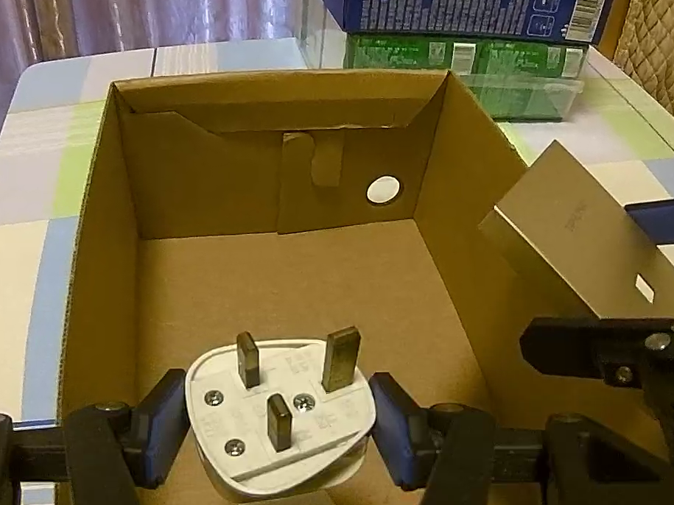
1. Quick check: is the white three-pin plug more than 0.1 metres wide? Answer in JSON.
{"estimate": false}
2. With the open cardboard box near x=280, y=238 as the fixed target, is the white three-pin plug moved down or up in the image? Answer in JSON.
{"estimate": "up"}
3. Would a robot that picked up the white three-pin plug and carried it to the open cardboard box near x=280, y=238 need to move it farther from the camera or closer to the camera? Answer in JSON.
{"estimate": "farther"}
